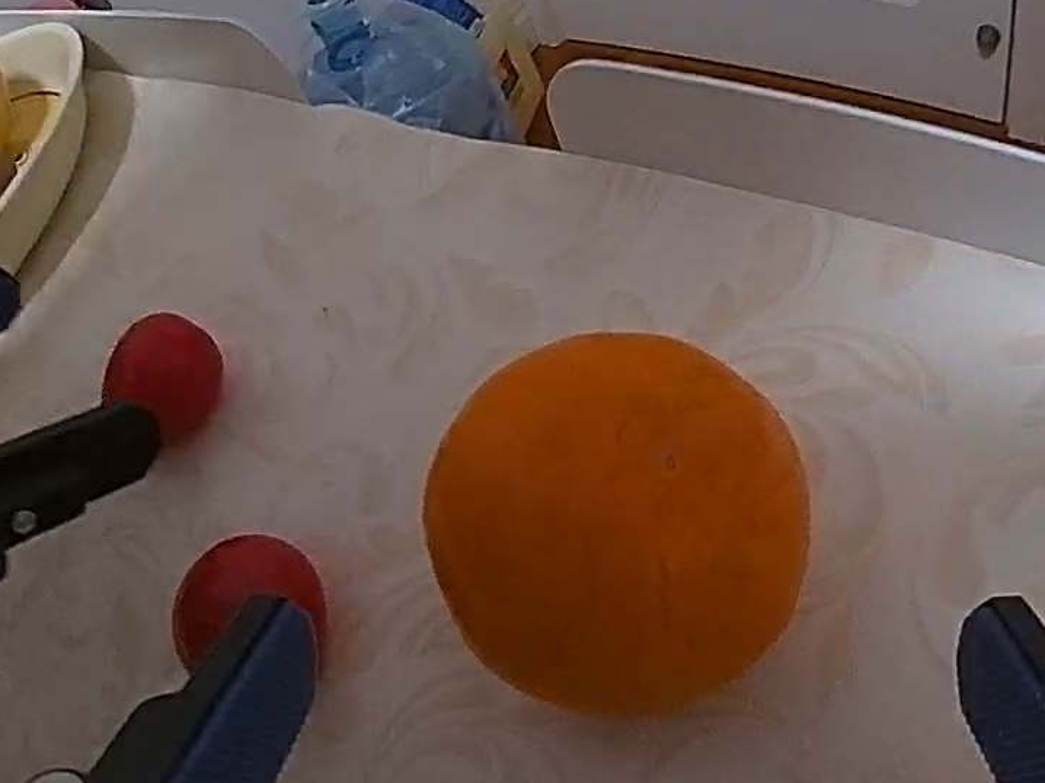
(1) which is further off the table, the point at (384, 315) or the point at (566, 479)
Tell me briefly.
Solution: The point at (566, 479) is higher.
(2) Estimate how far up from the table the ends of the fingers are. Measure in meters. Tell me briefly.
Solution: I'd estimate 0.027 metres.
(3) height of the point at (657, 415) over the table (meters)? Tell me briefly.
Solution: Its height is 0.045 metres.
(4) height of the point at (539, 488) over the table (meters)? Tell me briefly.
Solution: Its height is 0.045 metres.
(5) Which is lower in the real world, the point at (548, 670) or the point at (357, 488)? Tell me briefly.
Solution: It's the point at (357, 488).
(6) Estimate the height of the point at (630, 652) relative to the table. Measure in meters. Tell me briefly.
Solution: Its height is 0.034 metres.
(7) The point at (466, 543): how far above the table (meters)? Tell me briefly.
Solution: Its height is 0.040 metres.
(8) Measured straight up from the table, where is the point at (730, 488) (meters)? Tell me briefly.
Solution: It's 0.040 metres up.
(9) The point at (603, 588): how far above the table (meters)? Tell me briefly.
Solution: It's 0.040 metres up.
